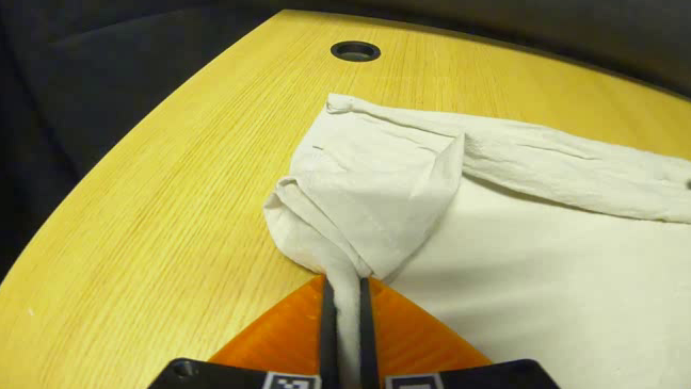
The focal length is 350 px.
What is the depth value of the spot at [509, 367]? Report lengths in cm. About 7.6 centimeters from the camera.
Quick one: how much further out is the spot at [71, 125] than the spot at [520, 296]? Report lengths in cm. Looks like 23.8 centimeters.
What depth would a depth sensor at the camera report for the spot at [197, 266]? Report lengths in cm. It's roughly 15.2 centimeters from the lens.
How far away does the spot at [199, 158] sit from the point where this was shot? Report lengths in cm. Depth: 20.3 centimeters.
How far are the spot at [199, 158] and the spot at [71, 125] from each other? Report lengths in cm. It's about 37.7 centimeters.
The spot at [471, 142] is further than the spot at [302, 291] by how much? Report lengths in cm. 8.1 centimeters.
